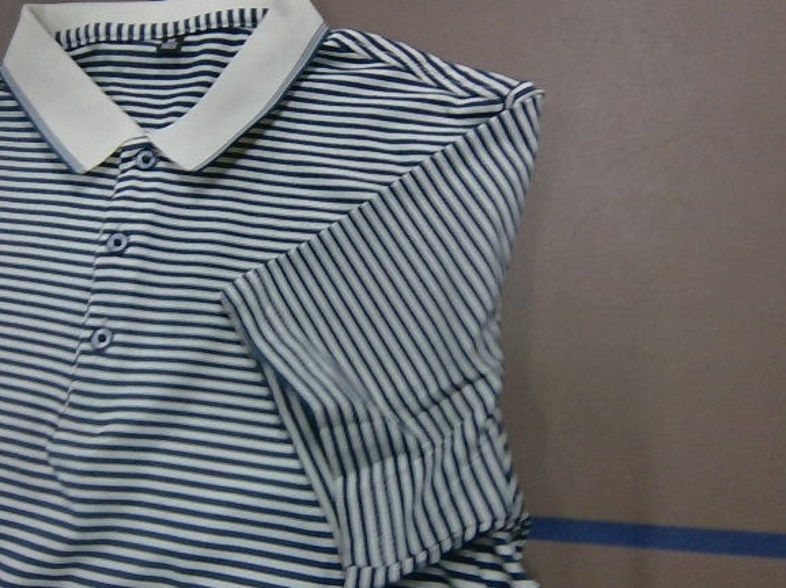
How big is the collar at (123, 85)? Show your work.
Physical span ≈ 16.7 cm
Opposite edges: (17, 97), (303, 65)
Span in the image = √((303 - 17)² + (97 - 65)²) = 288 px
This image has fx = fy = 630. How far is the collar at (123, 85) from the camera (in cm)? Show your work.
Distance = focal length × physical span / span in the image = 630 × 16.7 / 288 = 36.5 cm
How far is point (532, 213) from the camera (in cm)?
31.4
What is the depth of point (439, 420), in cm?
28.3
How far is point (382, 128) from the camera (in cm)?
33.5
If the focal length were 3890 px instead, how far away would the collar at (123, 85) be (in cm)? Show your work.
Distance = focal length × physical span / span in the image = 3890 × 16.7 / 288 = 225.6 cm
